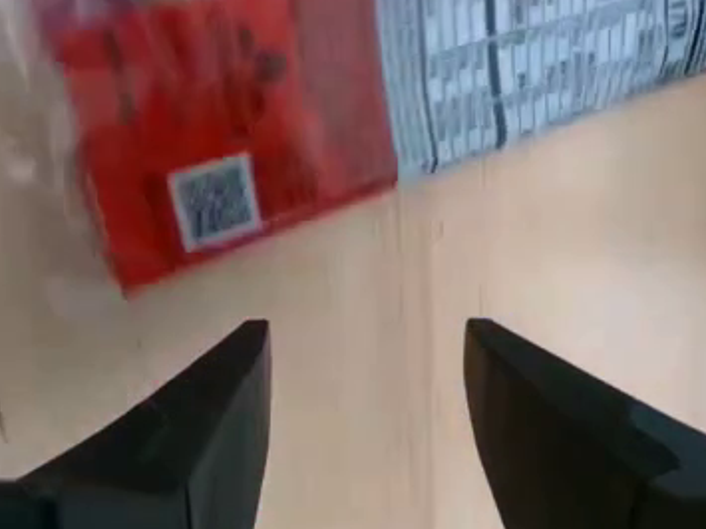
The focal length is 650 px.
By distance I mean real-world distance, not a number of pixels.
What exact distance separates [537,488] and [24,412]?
0.262ft

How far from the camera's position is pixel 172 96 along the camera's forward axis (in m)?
0.094

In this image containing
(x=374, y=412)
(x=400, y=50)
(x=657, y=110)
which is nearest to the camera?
(x=400, y=50)

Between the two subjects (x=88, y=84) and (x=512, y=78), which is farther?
(x=512, y=78)

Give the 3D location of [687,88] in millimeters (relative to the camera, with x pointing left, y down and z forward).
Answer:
(-89, -47, 175)

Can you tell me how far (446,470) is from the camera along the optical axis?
6.18 inches

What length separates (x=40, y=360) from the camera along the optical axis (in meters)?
0.103

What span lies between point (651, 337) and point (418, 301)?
3.35 inches

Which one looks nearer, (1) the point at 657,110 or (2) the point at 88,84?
(2) the point at 88,84

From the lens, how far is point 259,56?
9.9 centimetres

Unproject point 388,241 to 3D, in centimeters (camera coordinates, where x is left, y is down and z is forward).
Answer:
(-0.7, -0.5, 13.5)

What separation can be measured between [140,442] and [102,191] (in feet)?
0.143

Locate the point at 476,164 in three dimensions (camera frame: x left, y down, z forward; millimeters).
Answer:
(-27, -22, 142)

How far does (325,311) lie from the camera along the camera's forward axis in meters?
0.130

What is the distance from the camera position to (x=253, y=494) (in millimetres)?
91

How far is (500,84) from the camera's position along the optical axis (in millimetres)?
129

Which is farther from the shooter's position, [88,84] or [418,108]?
[418,108]

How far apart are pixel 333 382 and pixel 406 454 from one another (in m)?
0.029

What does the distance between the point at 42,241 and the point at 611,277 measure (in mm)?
139

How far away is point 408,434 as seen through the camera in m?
0.148

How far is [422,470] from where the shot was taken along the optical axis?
15.3cm

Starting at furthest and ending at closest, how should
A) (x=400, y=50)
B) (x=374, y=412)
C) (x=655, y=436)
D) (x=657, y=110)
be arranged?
(x=657, y=110) > (x=374, y=412) > (x=400, y=50) > (x=655, y=436)

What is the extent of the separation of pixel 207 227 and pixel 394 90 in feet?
0.137
